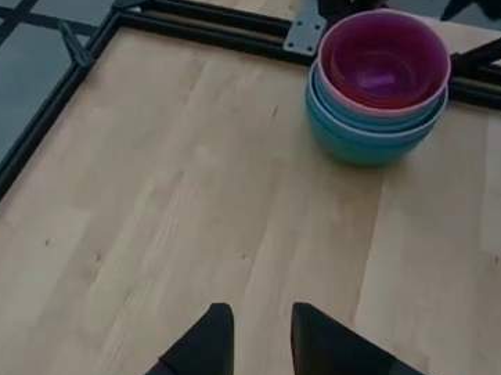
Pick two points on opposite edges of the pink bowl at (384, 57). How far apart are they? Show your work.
Actual span ~ 14.8 cm
Edge pixels: (320, 62), (450, 62)
Span in the image = 450 - 320 = 130 px
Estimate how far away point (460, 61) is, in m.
0.655
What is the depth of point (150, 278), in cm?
53.5
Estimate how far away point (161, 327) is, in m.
0.507
